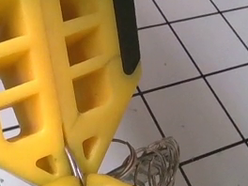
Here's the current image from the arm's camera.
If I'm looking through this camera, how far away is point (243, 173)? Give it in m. 0.466 m
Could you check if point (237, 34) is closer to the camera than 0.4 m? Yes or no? No
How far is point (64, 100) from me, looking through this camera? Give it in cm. 9.0 cm
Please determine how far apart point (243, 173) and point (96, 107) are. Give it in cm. 40.7 cm
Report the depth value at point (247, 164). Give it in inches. 18.7 in
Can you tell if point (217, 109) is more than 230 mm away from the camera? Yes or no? Yes
